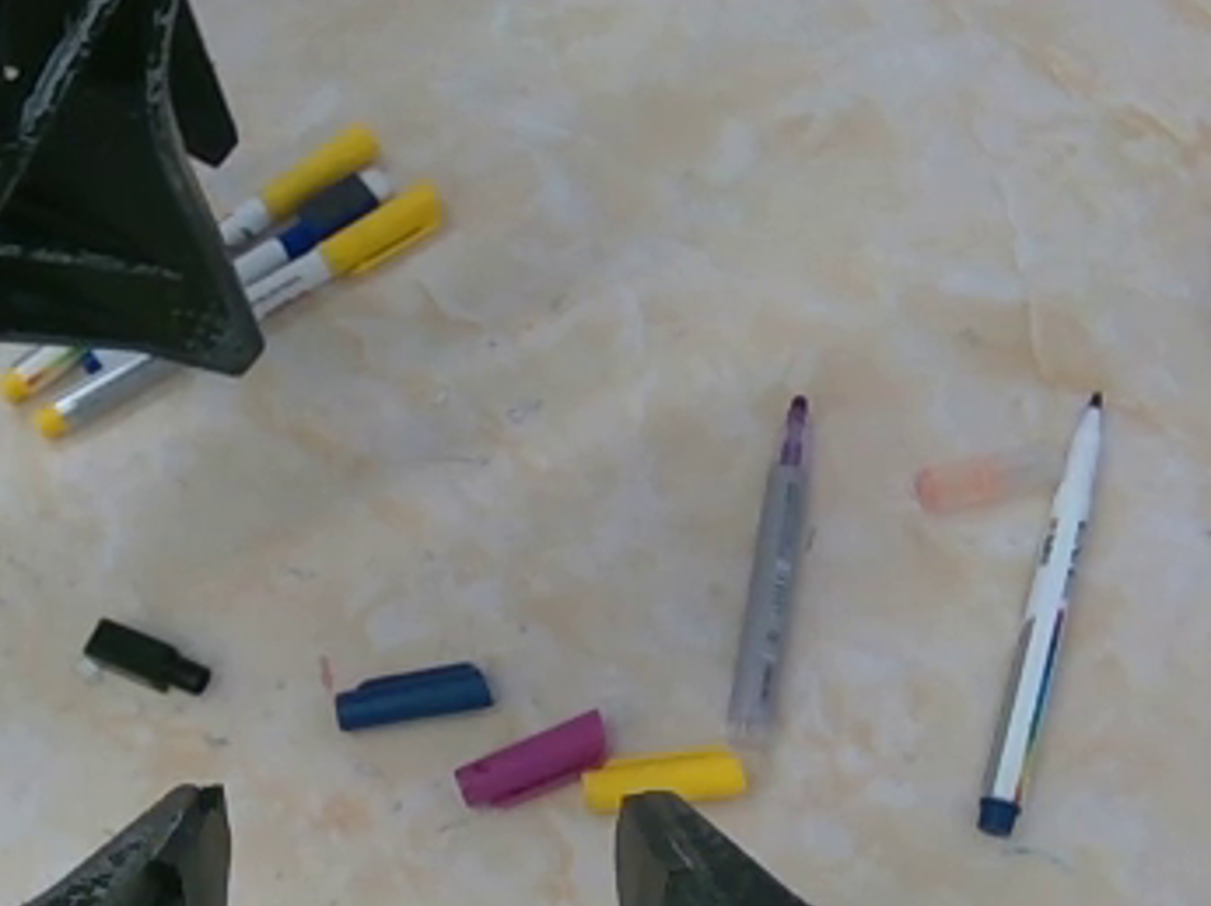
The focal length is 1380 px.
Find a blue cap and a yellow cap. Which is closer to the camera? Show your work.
Blue cap: at (435, 690), depth ≈ 36.8 cm
Yellow cap: at (334, 162), depth ≈ 43.2 cm
Compare the depths: 36.8 < 43.2
Closer: blue cap
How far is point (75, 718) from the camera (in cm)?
38.3
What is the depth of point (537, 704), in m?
0.375
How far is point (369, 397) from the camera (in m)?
0.412
